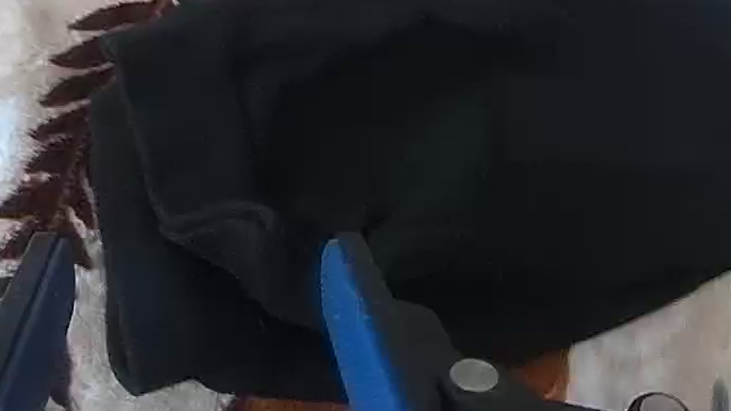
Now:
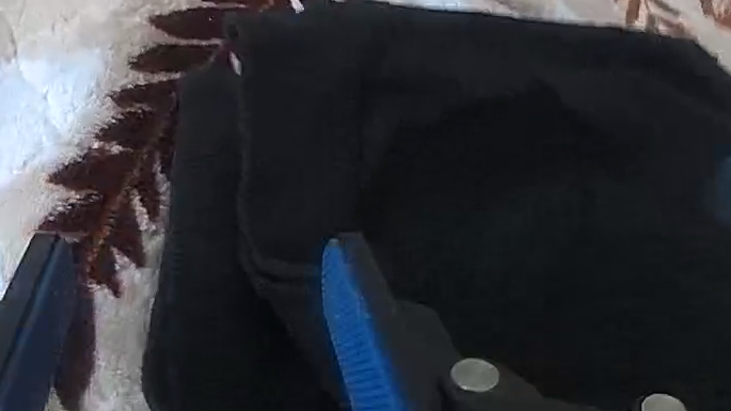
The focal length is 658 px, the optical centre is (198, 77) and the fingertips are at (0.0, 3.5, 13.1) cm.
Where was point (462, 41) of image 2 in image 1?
out of view
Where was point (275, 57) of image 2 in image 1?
[145, 64]
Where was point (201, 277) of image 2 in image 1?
[128, 263]
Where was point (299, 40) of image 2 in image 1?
[163, 43]
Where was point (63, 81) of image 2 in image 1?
out of view
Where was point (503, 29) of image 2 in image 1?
out of view
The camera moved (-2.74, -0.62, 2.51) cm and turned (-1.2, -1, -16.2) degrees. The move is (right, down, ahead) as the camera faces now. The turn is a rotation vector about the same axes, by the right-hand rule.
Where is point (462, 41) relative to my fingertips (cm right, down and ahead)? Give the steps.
Match in image 1: out of view, so can't triangulate
Depth ≈ 18.4 cm
Right of the camera ≈ 7.8 cm
Down from the camera ≈ -1.1 cm
Offset = (right, down, depth) − fingertips = (7.8, -1.1, 18.4) − (0.0, 3.5, 13.1) = (7.8, -4.6, 5.3) cm
Between the fingers? no
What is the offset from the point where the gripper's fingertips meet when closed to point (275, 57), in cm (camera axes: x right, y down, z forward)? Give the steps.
Match in image 1: (145, 64)
Lens distortion: small
With the camera's turn undone = (145, 64) rotated by (1.2, 1, 16.2) degrees = (164, 38)
Shift in x = 164 − 275 = -111 px
Pixels from centre = 164 − 198 = -34 px
Depth = (focal length × move right − pixels from centre × move ahead) ÷ shift = (658 × (-2.74) − (-34) × 2.51) ÷ (-111) = (-1802.92 − (-85.34)) ÷ (-111) = -1717.58 ÷ (-111) = 15.5 cm
Right of the camera = (x − centre x) × depth ÷ focal length = (275 − 198) × 15.5 ÷ 658 = 1.8 cm
Down from the camera = (y − centre y) × depth ÷ focal length = (57 − 77) × 15.5 ÷ 658 = -0.5 cm
Offset = (right, down, depth) − fingertips = (1.8, -0.5, 15.5) − (0.0, 3.5, 13.1) = (1.8, -4.0, 2.4) cm
Between the fingers? no
